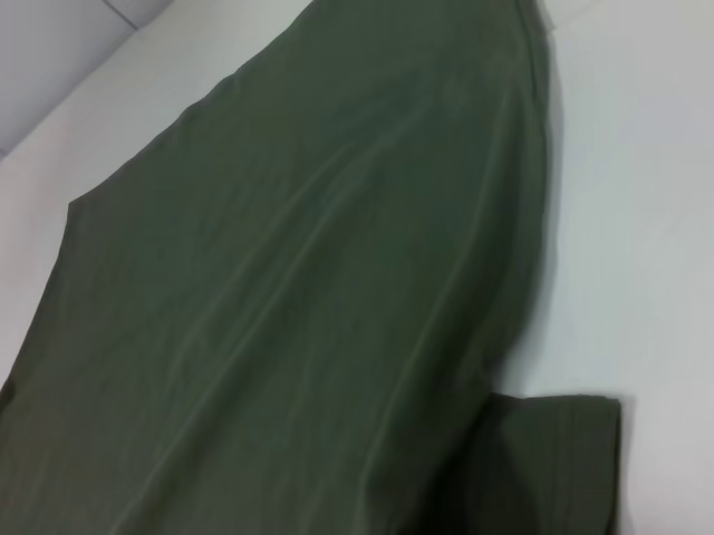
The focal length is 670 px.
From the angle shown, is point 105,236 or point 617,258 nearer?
point 617,258

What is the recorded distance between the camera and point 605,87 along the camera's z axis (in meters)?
0.302

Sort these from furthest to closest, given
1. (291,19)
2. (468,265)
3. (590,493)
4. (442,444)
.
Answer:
(291,19)
(468,265)
(442,444)
(590,493)

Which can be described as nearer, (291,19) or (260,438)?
(260,438)

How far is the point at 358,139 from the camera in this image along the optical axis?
41.9 cm

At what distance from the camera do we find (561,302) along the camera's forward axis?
25.6 cm

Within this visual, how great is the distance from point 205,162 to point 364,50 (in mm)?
172

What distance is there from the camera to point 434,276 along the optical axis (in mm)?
306

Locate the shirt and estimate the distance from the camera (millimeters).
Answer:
(314, 290), 363 millimeters

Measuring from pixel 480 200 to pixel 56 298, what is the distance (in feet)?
1.543

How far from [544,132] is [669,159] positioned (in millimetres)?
66

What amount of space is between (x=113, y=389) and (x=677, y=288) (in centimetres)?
36.7

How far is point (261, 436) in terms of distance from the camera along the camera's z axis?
32.7cm

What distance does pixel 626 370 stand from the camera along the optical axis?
22.5 cm

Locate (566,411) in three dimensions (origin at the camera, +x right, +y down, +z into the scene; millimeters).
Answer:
(69, 48, 229)

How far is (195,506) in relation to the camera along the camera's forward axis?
33.1 cm

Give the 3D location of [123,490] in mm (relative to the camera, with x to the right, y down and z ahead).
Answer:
(-136, 125, 387)

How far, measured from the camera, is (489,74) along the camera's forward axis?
1.180 feet
